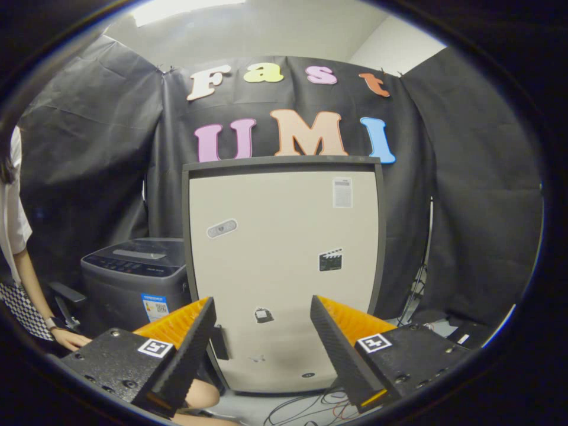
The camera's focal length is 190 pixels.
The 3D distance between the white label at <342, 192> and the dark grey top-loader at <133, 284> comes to 47.4 centimetres.
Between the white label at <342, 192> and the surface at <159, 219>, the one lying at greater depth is the surface at <159, 219>.
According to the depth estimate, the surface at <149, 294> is 30.2 centimetres from the camera.
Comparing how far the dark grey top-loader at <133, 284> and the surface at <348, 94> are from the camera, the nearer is the dark grey top-loader at <133, 284>.
